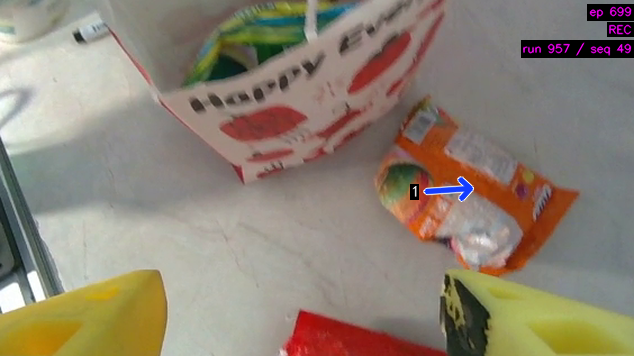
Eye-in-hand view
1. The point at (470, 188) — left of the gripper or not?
no
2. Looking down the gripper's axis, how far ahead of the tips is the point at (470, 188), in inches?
9.4
